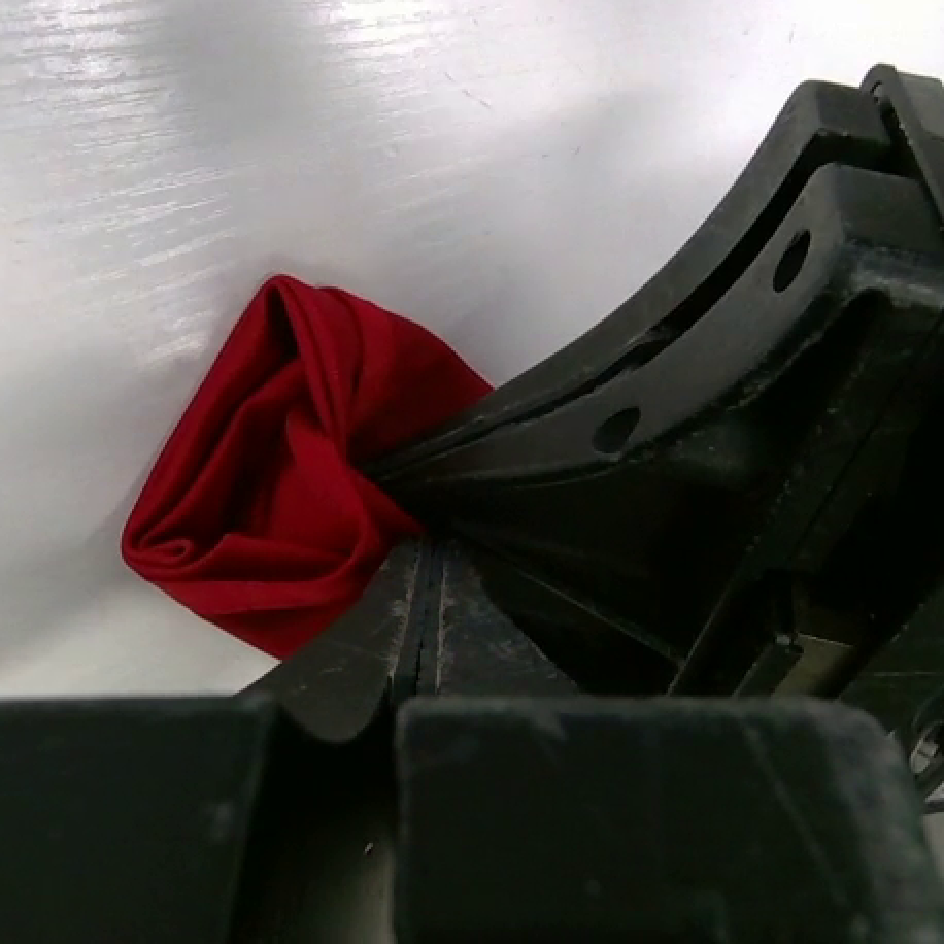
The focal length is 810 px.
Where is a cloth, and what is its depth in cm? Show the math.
Location: (258, 522)
Endpoints: (214, 621), (392, 317)
Apparent size = √((392 − 214)² + (621 − 317)²) = 352 px
True size ≈ 6.9 cm
Depth = focal length × true size / apparent size = 810 × 6.9 / 352 = 15.9 cm
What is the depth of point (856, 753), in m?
0.032
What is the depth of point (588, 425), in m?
0.120
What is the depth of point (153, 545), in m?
0.150
